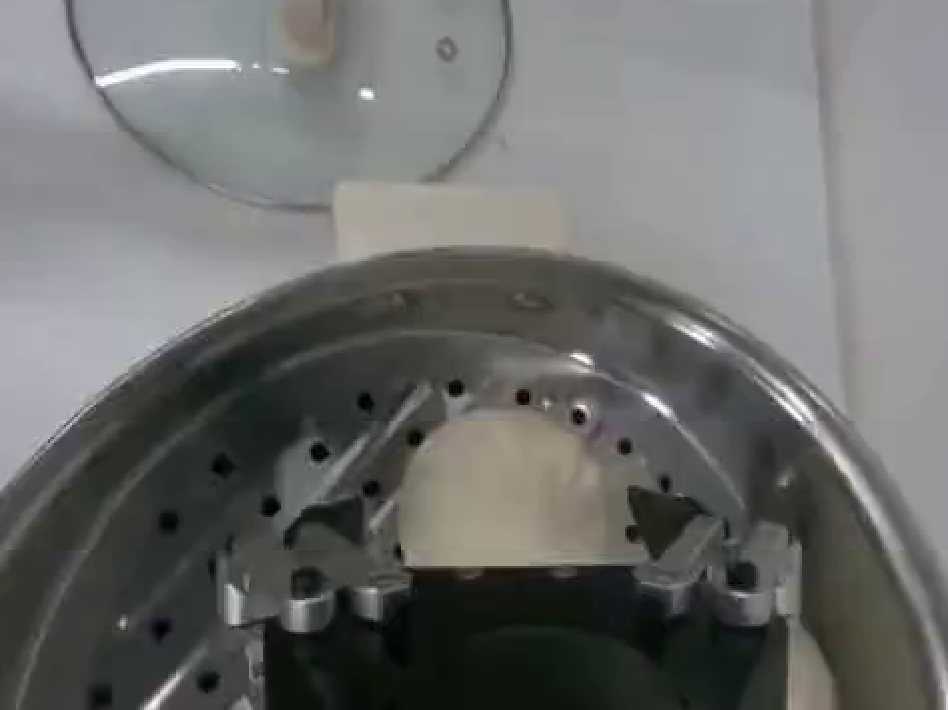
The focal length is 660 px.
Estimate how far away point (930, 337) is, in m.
0.436
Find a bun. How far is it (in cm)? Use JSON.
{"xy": [502, 490], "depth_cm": 24.0}
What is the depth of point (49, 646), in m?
0.199
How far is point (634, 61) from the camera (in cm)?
50.0
